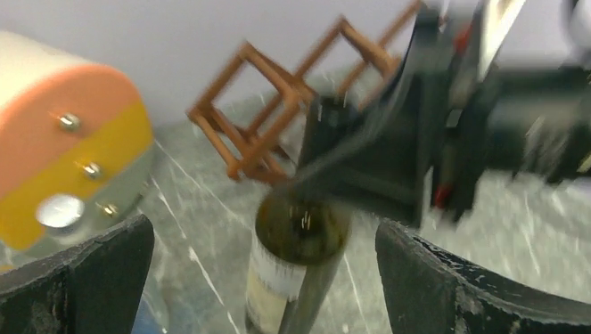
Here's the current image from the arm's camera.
The z-distance from the camera to the spot at (507, 77) is 0.177 metres.
The spot at (545, 55) lies at roughly 0.688 metres from the camera.
Looking through the camera, the spot at (571, 111) is about 0.166 metres away.
Measured point to point, the spot at (299, 52) and the spot at (545, 55) are 0.445 metres apart.
Comparing the spot at (543, 211) with the spot at (299, 52), the object at greater depth is the spot at (299, 52).
Measured from the camera, the spot at (107, 176) is 0.487 metres away.
